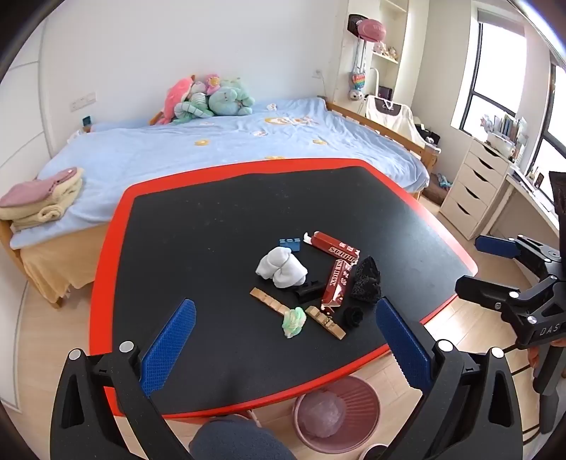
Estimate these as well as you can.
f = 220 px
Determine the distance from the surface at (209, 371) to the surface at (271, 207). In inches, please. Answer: ~12.1 inches
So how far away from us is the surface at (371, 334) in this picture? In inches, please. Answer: ~9.8 inches
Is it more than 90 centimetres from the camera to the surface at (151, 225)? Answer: no
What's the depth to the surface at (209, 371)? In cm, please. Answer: ~20.1 centimetres
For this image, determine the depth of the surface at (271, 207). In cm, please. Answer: ~41.9 centimetres
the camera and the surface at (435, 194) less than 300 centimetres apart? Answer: yes
